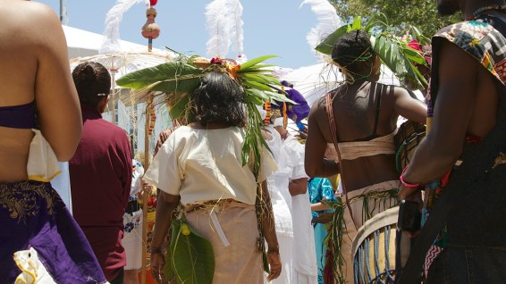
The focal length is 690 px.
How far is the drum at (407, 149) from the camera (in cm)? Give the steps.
Endpoints: (424, 124), (397, 171)
True size ≈ 33.9 cm
Size in pixels = √((424 − 397)² + (171 − 124)²) = 54 px
Depth = focal length × true size ÷ size in pixels = 690 × 33.9 ÷ 54 = 433.2 cm
